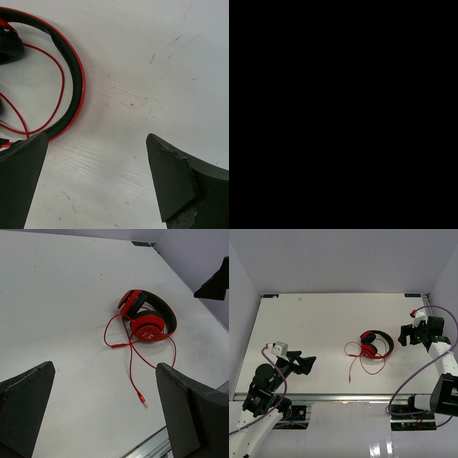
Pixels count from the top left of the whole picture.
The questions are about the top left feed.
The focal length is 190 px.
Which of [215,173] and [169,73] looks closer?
[215,173]

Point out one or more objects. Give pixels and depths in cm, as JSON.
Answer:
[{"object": "headband", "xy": [76, 81], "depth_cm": 23.1}]

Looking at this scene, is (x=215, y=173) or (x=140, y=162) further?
(x=140, y=162)

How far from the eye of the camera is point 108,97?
0.844ft

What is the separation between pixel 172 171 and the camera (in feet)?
0.317

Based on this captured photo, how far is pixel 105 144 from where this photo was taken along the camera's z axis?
0.258 meters

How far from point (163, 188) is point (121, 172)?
6.07 inches

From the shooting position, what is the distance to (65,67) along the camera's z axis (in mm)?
258

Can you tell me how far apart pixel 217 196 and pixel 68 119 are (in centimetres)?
19.8

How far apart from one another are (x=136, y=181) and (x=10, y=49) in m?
0.236

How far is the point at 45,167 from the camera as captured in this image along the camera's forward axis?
260 mm

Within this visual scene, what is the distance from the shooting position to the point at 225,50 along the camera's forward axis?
252 millimetres

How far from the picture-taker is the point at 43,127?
10.25 inches

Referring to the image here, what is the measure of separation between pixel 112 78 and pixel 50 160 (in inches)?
5.70

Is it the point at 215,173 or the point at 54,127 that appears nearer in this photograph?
the point at 215,173

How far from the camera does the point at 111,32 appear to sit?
256 millimetres

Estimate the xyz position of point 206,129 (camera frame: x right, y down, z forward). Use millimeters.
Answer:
(122, 19, 254)

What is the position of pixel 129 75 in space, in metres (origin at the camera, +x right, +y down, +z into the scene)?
(0.019, -0.053, 0.256)
